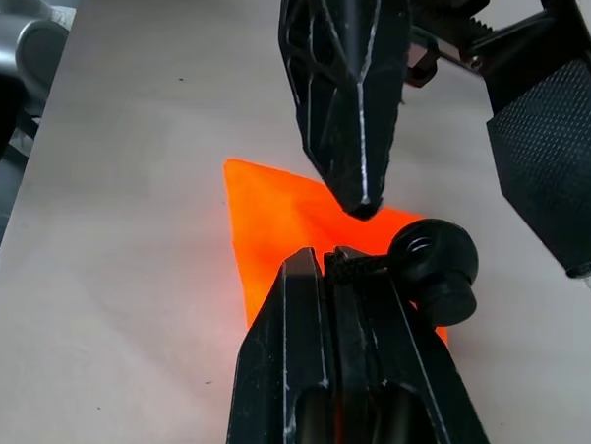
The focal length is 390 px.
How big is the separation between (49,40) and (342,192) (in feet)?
1.360

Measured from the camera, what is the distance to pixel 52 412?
183mm

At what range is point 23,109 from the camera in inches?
14.61

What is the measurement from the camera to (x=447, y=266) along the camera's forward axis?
2.83 inches

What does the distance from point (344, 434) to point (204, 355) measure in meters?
0.158

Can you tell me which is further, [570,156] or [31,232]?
[31,232]

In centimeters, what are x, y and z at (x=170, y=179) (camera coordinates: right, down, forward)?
(-7.4, -2.5, 22.9)

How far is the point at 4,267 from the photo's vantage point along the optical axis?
19.8cm

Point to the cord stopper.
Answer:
[434, 269]

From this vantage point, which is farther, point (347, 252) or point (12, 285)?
point (12, 285)

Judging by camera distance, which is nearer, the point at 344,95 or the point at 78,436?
the point at 344,95

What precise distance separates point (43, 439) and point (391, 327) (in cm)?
19.8

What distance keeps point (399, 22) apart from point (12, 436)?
233 millimetres

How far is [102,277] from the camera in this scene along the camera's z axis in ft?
0.675

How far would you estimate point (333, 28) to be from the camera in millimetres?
67

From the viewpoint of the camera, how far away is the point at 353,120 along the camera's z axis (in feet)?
0.220

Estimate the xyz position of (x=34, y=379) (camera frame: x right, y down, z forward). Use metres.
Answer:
(-0.129, 0.078, 0.186)

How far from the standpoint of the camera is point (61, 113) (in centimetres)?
23.0
